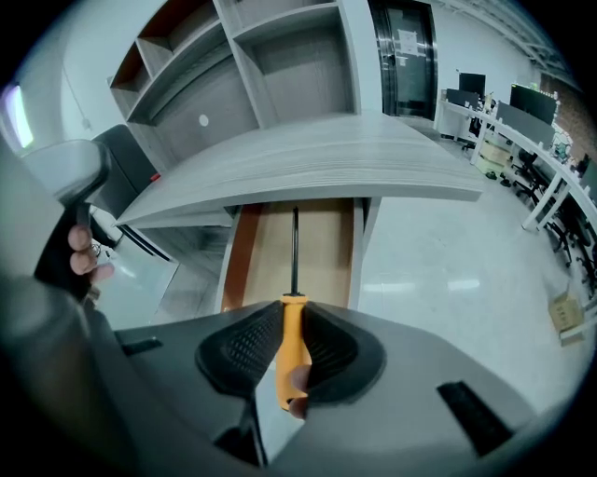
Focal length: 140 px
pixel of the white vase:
Not visible
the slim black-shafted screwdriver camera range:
9.9 centimeters
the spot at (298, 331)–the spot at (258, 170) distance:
15.9 centimeters
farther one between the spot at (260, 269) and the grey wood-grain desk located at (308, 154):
The spot at (260, 269)
